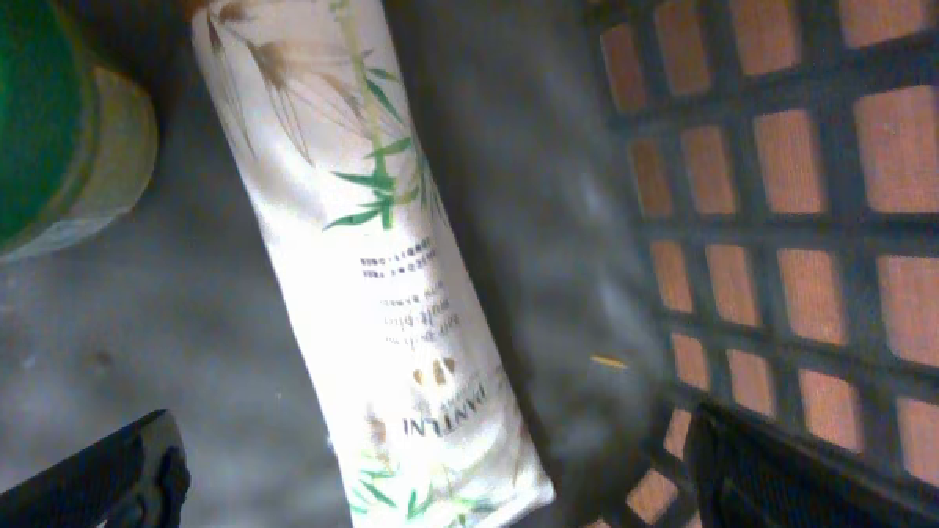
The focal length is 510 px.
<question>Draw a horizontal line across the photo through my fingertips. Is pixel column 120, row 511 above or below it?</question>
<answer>Pixel column 120, row 511 appears below the fingertips in the photo.</answer>
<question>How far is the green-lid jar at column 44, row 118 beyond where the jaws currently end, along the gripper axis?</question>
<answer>It's 0.9 cm.</answer>
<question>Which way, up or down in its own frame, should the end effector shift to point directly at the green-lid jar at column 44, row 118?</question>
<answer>Shift up.</answer>
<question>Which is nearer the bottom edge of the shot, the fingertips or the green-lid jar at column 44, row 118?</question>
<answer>The fingertips are closer to the bottom edge than the green-lid jar at column 44, row 118.</answer>
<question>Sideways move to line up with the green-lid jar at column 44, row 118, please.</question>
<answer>Looks like 6.1 cm left.</answer>
